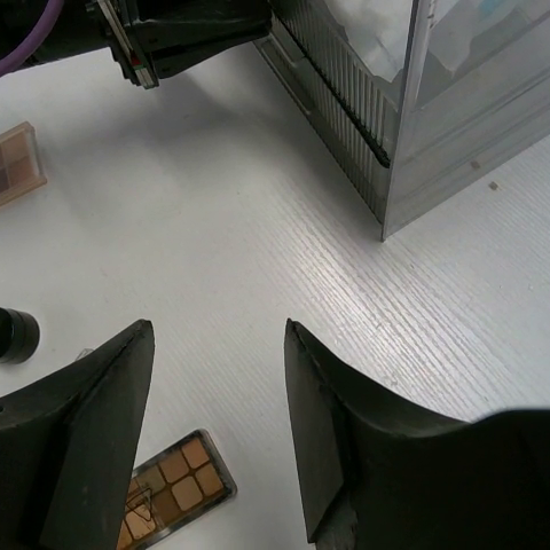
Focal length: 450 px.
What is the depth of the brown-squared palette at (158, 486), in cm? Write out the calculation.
Physical span ≈ 5.3 cm
Opposite edges: (144, 463), (184, 526)
Span in pixels = √((184 − 144)² + (526 − 463)²) = 75 px
Distance from the camera = focal length × physical span ÷ span in pixels = 450 × 5.3 ÷ 75 = 31.8 cm
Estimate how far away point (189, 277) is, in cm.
36.3
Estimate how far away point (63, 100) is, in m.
0.438
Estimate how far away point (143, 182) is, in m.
0.393
